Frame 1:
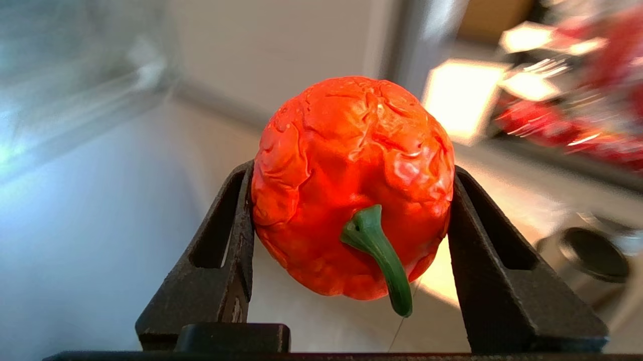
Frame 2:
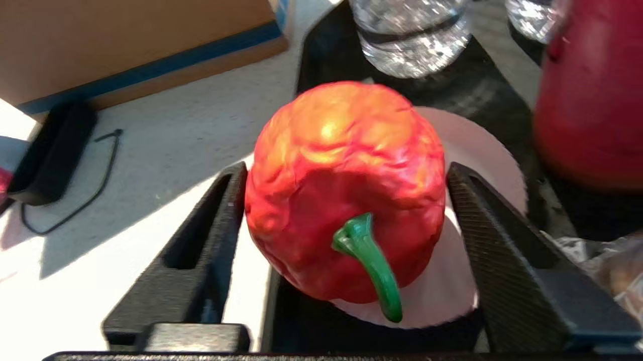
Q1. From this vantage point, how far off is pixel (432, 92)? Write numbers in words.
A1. twenty-three centimetres

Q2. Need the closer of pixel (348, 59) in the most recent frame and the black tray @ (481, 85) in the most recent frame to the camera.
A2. the black tray @ (481, 85) in the most recent frame

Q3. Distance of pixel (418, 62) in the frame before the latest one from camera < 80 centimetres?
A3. yes

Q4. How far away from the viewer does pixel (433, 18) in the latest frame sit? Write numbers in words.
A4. twenty centimetres

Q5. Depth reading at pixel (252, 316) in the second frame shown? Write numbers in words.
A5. eighteen centimetres

